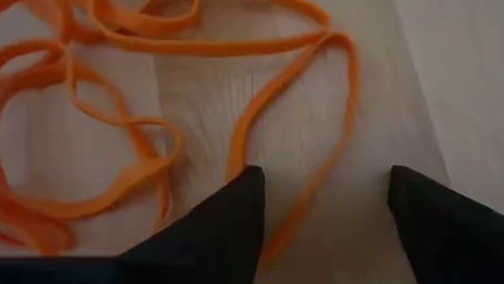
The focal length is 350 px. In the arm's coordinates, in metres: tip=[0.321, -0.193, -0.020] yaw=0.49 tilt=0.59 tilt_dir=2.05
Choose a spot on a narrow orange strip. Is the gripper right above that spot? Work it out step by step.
Narrow orange strip: at (24, 220)
Spot straight below the gripper: (332, 183)
Error right in the image ≈ -0.096 m
Error up in the image ≈ -0.011 m
Image right, in the arm's axes = (cos(yaw), sin(yaw)) = (cos(0.49), sin(0.49)) = (0.882, 0.471)
Image up, in the arm's axes = (-sin(yaw), cos(yaw)) = (-0.471, 0.882)
Move = error right × image right + error up × image up = -0.096 × (0.882, 0.471) + (-0.011) × (-0.471, 0.882) = (-0.079, -0.055) m
Goal = tip + move = (0.321, -0.193) + (-0.079, -0.055) = (0.242, -0.248) m
Length of the move = √((-0.079)² + (-0.055)²) = 0.096 m
Lined up (within 0.02 m)? 0.096 ≥ 0.02, so no
